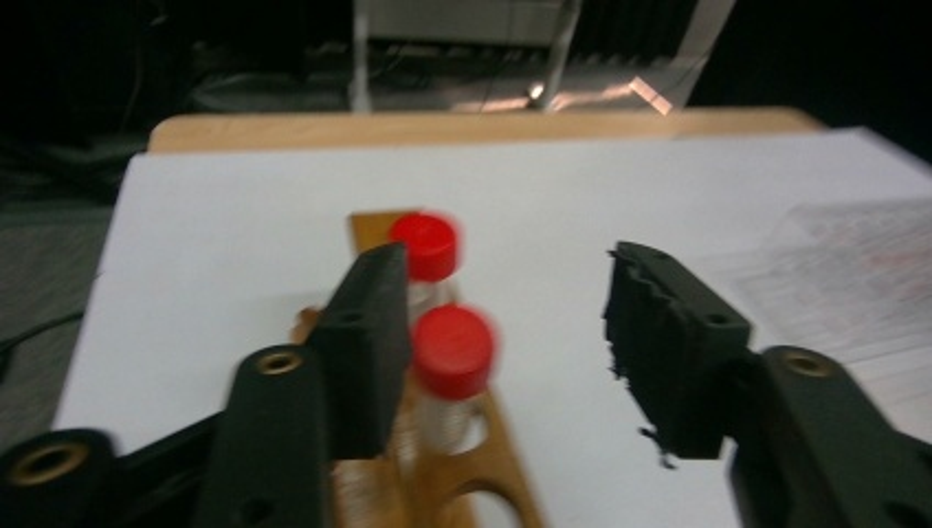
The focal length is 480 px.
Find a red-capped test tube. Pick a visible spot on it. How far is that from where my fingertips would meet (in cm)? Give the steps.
Where the fingertips would meet: at (506, 296), depth ≈ 11.4 cm
Red-capped test tube: at (453, 335), depth ≈ 11.1 cm
Ahead = object depth − fingertip depth = 11.1 − 11.4 = -0.3 cm
Right of the fingertips ≈ -1.2 cm
Down from the fingertips ≈ 0.9 cm
Distance = √(ahead² + right² + down²) = √((-0.3)² + (-1.2)² + 0.9²) = 1.5 cm
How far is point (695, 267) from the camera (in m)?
0.36
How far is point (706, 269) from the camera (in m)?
0.36
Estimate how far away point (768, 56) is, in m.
1.31
